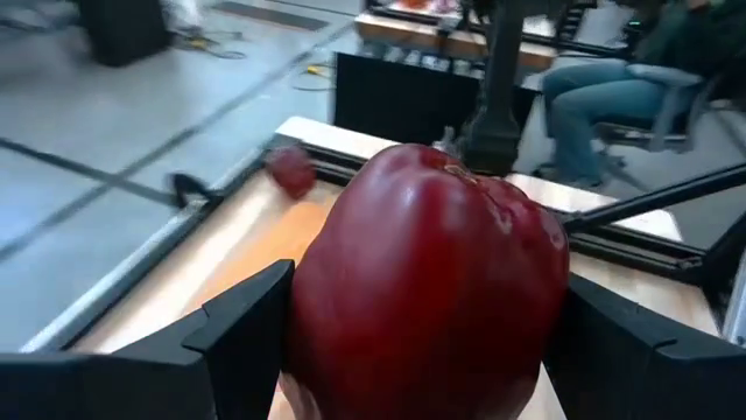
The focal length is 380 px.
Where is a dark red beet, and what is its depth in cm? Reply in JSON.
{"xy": [426, 280], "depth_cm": 7.2}
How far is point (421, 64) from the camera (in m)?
1.464
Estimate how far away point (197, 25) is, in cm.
369.4
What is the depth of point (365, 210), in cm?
8.3
